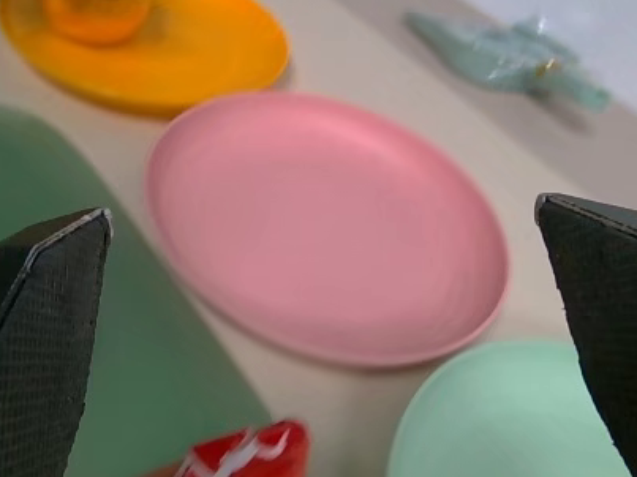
Operator: Report the point-to-point distance between the spot at pixel column 105, row 54 and the round orange fruit seen at column 95, row 8.
A. 3.1 centimeters B. 5.7 centimeters
Robot: A
Operator: What is the range offset of the spot at pixel column 233, row 172 behind the spot at pixel column 490, row 351?
A. 17.8 centimeters B. 32.2 centimeters C. 5.5 centimeters D. 9.9 centimeters
Robot: C
Operator: Of the two, the spot at pixel column 297, row 259 and the round orange fruit seen at column 95, row 8, which one is farther back?
A. the round orange fruit seen at column 95, row 8 B. the spot at pixel column 297, row 259
Robot: A
Operator: Can you estimate how far the spot at pixel column 215, row 392 is from the spot at pixel column 143, row 95?
A. 40.2 centimeters B. 20.3 centimeters C. 10.3 centimeters D. 5.2 centimeters
Robot: B
Operator: Give me the depth of the spot at pixel column 296, row 398.
A. 100.9 centimeters B. 51.4 centimeters C. 26.2 centimeters D. 13.4 centimeters
Robot: C
Operator: camera to the spot at pixel column 105, row 54 distance pls
A. 68.7 centimeters B. 39.2 centimeters
Robot: B
Operator: Estimate depth: the spot at pixel column 215, row 392.
A. 12.4 centimeters B. 25.1 centimeters
Robot: B
